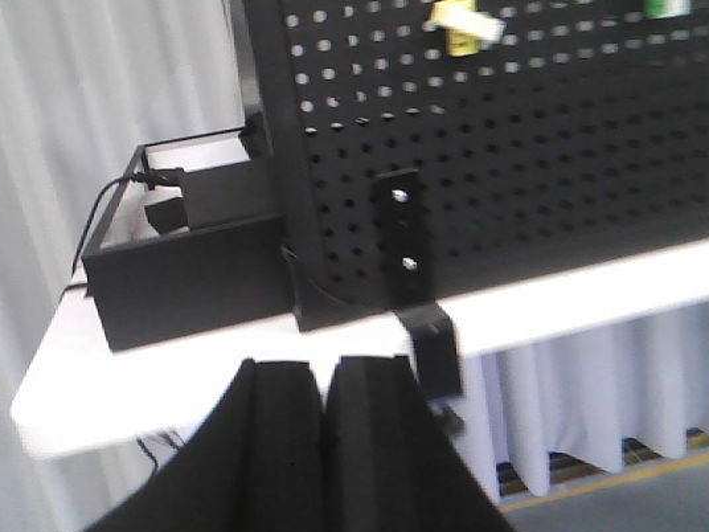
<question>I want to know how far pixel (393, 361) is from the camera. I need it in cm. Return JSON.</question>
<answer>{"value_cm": 11.3}</answer>
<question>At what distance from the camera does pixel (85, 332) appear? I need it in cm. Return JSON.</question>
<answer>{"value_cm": 47.0}</answer>
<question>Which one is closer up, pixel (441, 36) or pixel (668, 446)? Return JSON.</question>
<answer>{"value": "pixel (441, 36)"}</answer>
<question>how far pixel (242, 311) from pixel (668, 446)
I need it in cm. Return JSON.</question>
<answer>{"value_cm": 130.0}</answer>
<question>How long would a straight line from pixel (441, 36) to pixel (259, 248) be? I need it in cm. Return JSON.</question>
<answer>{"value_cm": 17.5}</answer>
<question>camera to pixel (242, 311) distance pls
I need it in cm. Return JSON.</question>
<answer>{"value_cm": 44.4}</answer>
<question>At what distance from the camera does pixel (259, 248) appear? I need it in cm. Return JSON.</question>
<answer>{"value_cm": 43.1}</answer>
